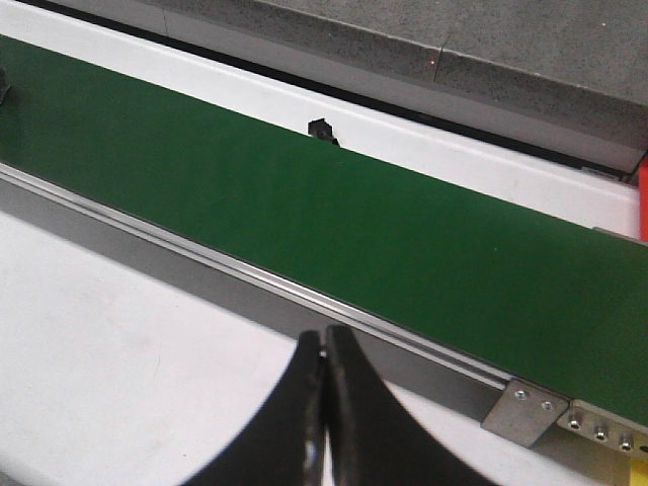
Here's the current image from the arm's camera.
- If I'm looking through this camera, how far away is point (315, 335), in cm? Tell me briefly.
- In this image, the depth of point (315, 335) is roughly 10.7 cm.
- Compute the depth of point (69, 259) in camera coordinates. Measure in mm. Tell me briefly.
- Point (69, 259) sits 417 mm from the camera.
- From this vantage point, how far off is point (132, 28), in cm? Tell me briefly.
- In this image, the depth of point (132, 28) is roughly 68.3 cm.
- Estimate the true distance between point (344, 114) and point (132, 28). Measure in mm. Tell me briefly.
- The distance separating point (344, 114) and point (132, 28) is roughly 332 mm.
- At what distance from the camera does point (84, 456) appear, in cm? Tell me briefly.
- In this image, the depth of point (84, 456) is roughly 31.3 cm.
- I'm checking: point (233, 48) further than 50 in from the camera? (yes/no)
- No.
